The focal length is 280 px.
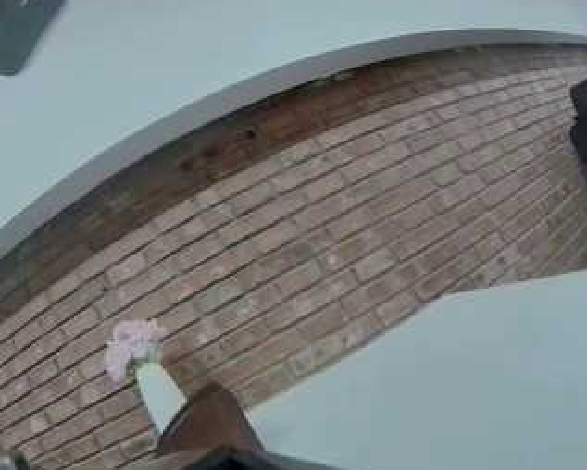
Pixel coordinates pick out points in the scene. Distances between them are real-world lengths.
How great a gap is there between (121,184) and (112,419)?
623 millimetres

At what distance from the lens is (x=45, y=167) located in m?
0.529

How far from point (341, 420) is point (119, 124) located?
0.742 metres

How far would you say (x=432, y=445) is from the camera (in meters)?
0.203

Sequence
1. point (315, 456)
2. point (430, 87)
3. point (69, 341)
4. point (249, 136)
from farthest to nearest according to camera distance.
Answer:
point (430, 87) → point (249, 136) → point (69, 341) → point (315, 456)

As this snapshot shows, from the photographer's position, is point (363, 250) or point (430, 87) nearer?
point (363, 250)

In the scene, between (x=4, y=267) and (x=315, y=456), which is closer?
(x=315, y=456)

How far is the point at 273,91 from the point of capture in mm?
759

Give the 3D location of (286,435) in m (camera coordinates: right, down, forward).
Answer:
(-0.001, 0.297, 0.348)

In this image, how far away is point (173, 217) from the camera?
671 millimetres

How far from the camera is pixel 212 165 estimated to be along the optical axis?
0.728 meters

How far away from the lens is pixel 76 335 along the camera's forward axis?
1.776 feet

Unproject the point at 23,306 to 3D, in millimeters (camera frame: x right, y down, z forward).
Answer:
(-742, 149, 542)

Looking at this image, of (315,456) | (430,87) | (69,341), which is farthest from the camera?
(430,87)

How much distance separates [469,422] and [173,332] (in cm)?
58.9

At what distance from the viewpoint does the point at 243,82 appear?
662 millimetres

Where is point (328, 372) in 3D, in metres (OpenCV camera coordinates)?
(0.086, 0.297, 0.568)

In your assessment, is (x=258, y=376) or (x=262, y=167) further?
(x=262, y=167)

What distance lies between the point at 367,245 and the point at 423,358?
13.58 inches

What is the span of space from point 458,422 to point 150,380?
47.2cm

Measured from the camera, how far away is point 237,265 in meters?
0.650

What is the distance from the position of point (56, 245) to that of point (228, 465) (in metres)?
0.819

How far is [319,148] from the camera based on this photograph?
30.72 inches
